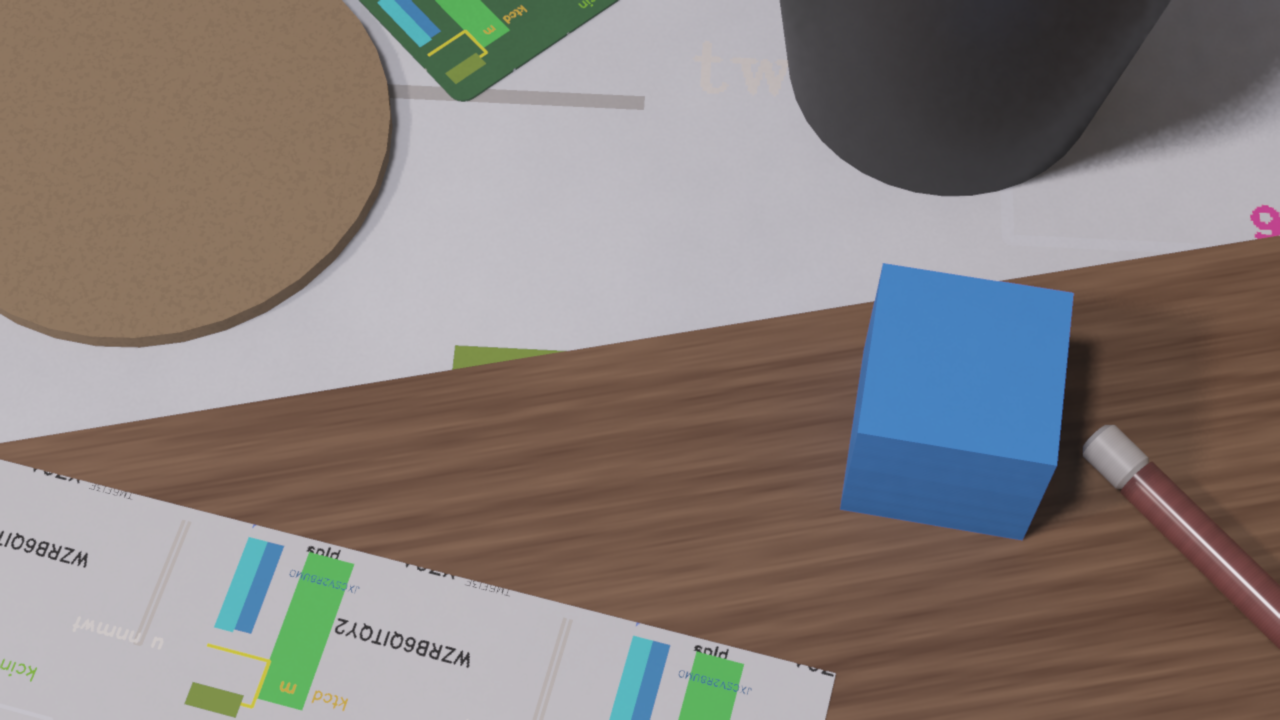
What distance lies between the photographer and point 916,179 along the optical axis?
377 mm

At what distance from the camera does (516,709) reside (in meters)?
0.335

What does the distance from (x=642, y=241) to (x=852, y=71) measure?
5.5cm

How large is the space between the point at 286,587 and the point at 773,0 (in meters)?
0.157

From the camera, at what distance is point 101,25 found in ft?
1.301

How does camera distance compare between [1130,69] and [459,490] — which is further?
[1130,69]

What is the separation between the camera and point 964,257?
376 millimetres

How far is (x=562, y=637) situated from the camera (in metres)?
0.341

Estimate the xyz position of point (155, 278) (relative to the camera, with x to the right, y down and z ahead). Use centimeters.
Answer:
(-9.1, -1.5, 37.0)

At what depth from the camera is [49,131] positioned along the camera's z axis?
0.385 meters

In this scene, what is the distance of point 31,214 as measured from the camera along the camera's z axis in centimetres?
37.6

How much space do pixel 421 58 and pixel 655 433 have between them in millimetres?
96

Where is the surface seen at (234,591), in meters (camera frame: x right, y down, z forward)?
(-0.071, 0.041, 0.345)

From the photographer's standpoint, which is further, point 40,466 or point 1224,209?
point 1224,209

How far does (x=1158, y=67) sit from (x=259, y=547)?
0.201 meters

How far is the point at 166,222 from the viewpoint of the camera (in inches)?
14.79

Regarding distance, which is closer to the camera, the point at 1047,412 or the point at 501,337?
the point at 1047,412
